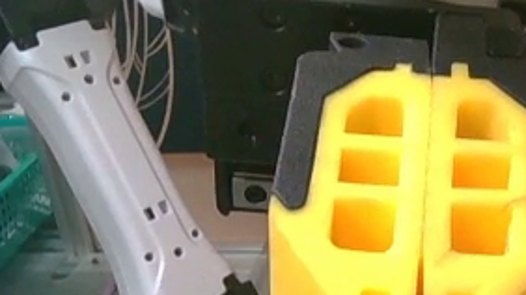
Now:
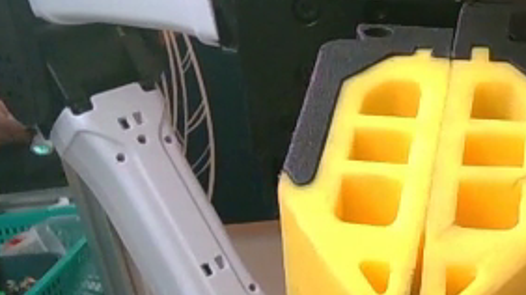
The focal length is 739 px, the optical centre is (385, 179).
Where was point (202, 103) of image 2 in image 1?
[163, 29]
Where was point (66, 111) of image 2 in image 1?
[10, 45]
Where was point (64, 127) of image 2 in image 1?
[8, 62]
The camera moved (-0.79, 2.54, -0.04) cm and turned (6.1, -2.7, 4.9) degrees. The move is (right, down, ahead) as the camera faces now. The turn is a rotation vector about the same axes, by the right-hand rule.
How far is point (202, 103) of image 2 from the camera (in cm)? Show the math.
Match in image 1: (163, 29)
Lens distortion: small
Corrected for the turn = (163, 29) rotated by (-6.1, 2.7, -4.9) degrees = (195, 128)
Shift in y = 128 - 103 = 25 px
Pixels from centre = 128 - 179 = -51 px
Depth = (focal length · move down - pixels from centre · move ahead) / shift = (739 · 2.54 - (-51) · (-0.04)) / 25 = (1877.06 - 2.04) / 25 = 1875.02 / 25 = 75.0 cm
